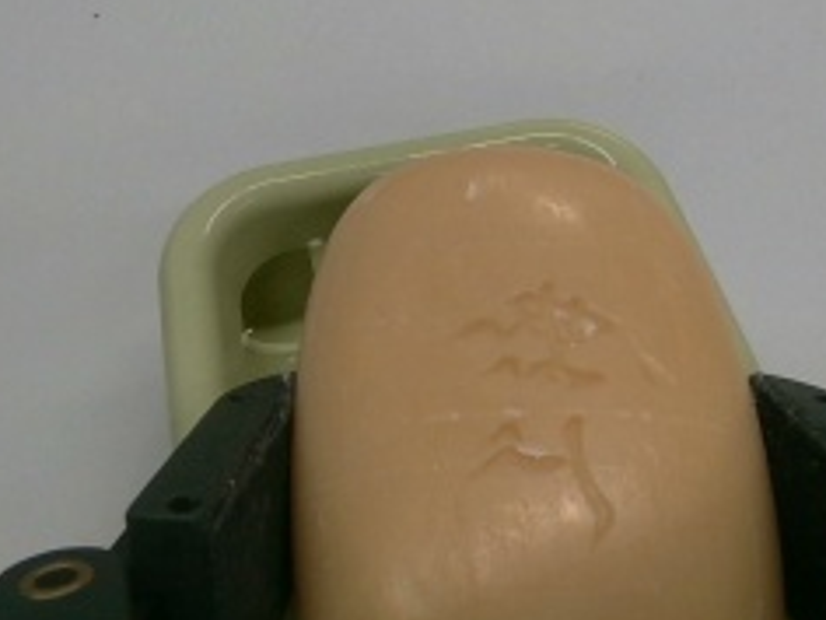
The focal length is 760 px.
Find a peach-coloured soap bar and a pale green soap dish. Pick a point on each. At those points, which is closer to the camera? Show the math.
Peach-coloured soap bar: pixel (540, 600), depth ≈ 7.0 cm
Pale green soap dish: pixel (246, 246), depth ≈ 12.5 cm
Compare the depths: 7.0 < 12.5
Closer: peach-coloured soap bar
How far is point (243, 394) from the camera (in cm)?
9.7
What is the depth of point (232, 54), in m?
0.181
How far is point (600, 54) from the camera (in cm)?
18.3
